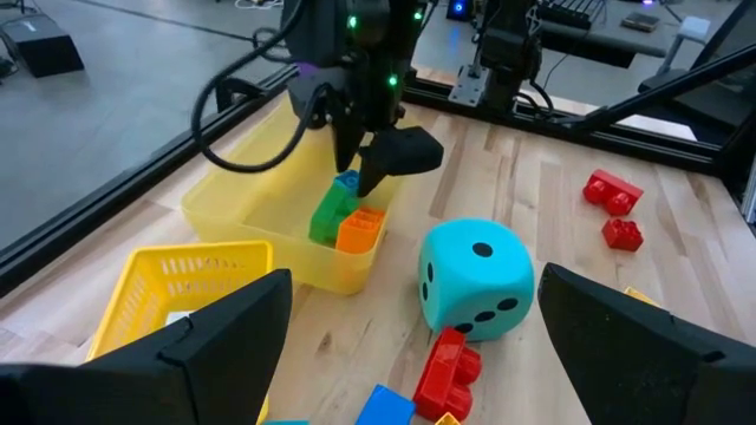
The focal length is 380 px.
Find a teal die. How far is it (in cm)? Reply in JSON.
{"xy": [476, 282], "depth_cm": 29.0}
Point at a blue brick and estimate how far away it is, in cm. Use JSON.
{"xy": [390, 409], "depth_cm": 26.2}
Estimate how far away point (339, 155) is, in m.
0.441
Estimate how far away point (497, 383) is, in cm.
31.6
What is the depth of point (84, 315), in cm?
32.7
